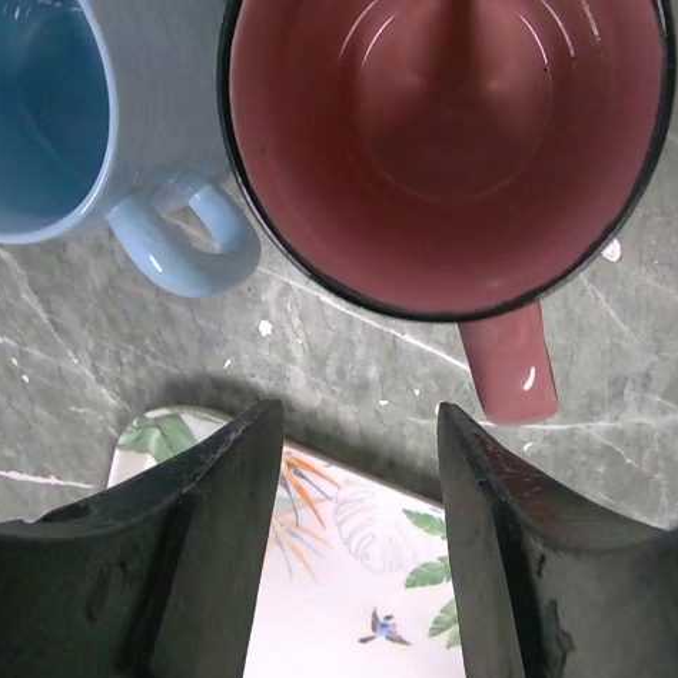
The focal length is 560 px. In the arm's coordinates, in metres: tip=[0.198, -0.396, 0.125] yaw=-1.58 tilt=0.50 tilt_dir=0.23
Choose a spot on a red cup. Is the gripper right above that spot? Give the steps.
Red cup: at (442, 156)
Where the gripper would land: (421, 293)
Gap right in the picture ≈ 0.008 m
Gap up in the picture ≈ 0.060 m
Picture right, in the arm's axes = (cos(yaw), sin(yaw)) = (cos(-1.58), sin(-1.58)) = (-0.009, -1.000)
Picture up, in the arm's axes = (-sin(yaw), cos(yaw)) = (1.000, -0.009)
Move = gap right × picture right + gap up × picture up = 0.008 × (-0.009, -1.000) + 0.060 × (1.000, -0.009) = (0.060, -0.009) m
Goal = tip + move = (0.198, -0.396) + (0.060, -0.009) = (0.258, -0.405) m
Length of the move = √(0.060² + (-0.009)²) = 0.061 m
Lined up (within 0.02 m)? 0.061 ≥ 0.02, so no
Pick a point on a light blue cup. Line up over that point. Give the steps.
Light blue cup: at (73, 107)
Where the gripper would land: (421, 293)
Gap right in the picture ≈ -0.144 m
Gap up in the picture ≈ 0.080 m
Picture right, in the arm's axes = (cos(yaw), sin(yaw)) = (cos(-1.58), sin(-1.58)) = (-0.009, -1.000)
Picture up, in the arm's axes = (-sin(yaw), cos(yaw)) = (1.000, -0.009)
Move = gap right × picture right + gap up × picture up = -0.144 × (-0.009, -1.000) + 0.080 × (1.000, -0.009) = (0.081, 0.143) m
Goal = tip + move = (0.198, -0.396) + (0.081, 0.143) = (0.279, -0.253) m
Length of the move = √(0.081² + 0.143²) = 0.164 m
Lined up before the move (within 0.02 m)? 0.164 ≥ 0.02, so no
